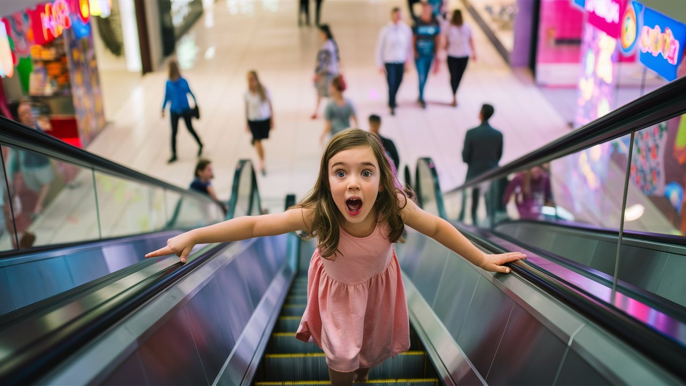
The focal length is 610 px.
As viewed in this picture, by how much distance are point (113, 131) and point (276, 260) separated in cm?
698

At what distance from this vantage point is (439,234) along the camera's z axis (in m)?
2.52

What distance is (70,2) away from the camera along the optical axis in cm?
908

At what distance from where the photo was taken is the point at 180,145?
1108cm

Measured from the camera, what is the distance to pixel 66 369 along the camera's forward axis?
1558 mm

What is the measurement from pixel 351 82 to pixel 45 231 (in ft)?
28.2

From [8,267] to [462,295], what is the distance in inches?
90.4

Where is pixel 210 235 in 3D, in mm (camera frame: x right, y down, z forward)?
(-530, 171, 2457)

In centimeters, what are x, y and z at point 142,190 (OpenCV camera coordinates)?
(-244, -3, 748)

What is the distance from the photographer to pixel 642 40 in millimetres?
6359

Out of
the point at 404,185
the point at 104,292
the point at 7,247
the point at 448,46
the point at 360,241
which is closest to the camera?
the point at 104,292

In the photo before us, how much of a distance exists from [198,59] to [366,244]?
1406 centimetres

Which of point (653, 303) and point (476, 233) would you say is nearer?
point (653, 303)

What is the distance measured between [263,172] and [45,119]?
3.34 metres

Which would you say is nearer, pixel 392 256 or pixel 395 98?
pixel 392 256

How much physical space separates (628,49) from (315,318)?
20.3ft

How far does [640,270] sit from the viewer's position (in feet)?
11.5

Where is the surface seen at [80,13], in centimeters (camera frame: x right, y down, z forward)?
(-412, -282, 959)

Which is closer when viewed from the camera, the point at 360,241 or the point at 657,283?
the point at 360,241

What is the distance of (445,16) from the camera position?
14398 millimetres

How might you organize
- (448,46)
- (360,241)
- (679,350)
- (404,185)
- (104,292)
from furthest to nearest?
(448,46) > (404,185) > (360,241) > (104,292) > (679,350)

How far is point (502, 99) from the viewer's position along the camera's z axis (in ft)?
41.4

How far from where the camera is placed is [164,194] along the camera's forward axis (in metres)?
6.98
